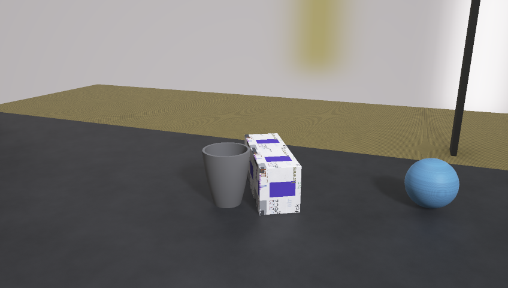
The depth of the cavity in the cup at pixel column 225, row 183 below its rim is 7.0 centimeters.
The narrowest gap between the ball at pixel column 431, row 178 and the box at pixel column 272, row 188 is 14.4 centimeters.
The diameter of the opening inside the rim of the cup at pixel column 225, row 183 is 5.7 centimeters.
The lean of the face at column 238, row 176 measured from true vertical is 8 deg.
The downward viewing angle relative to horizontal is 17 deg.
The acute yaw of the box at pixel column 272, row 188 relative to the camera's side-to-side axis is 82 deg.
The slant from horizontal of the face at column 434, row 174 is 50 deg.
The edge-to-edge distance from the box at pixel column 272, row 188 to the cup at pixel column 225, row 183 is 0.7 centimeters.
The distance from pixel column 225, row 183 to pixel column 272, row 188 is 6.2 centimeters.
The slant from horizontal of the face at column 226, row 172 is 83 deg.
